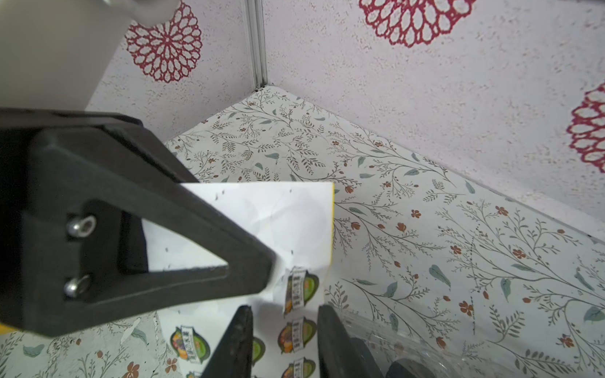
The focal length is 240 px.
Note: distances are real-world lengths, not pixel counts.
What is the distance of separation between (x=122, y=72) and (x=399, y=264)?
0.626m

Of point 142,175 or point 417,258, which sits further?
point 417,258

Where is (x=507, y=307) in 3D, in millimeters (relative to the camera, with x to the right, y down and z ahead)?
(269, 147, 348)

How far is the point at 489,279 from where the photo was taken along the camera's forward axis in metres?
0.372

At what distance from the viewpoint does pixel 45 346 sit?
0.294 meters

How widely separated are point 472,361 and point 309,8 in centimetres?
64.5

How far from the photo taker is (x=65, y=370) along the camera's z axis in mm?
280

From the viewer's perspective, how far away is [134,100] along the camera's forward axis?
520mm

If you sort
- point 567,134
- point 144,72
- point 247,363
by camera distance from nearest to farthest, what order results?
1. point 247,363
2. point 567,134
3. point 144,72

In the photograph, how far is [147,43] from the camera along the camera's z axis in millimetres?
489

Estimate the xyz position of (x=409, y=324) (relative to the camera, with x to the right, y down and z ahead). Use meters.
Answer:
(0.137, 0.162, 0.331)

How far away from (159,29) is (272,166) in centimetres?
36.7

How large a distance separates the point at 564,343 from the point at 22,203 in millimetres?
507

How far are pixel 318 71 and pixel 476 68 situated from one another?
331mm

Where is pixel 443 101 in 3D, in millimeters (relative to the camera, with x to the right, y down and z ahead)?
(266, -156, 481)

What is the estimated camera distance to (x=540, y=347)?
0.322m

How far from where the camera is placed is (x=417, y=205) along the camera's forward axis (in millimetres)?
451

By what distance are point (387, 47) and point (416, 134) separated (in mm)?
180

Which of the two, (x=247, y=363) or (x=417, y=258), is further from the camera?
(x=417, y=258)

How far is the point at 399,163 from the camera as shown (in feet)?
1.700

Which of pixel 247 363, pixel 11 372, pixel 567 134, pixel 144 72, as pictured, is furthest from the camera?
pixel 144 72

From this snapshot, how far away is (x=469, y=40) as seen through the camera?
408 mm

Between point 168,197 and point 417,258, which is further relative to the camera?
point 417,258
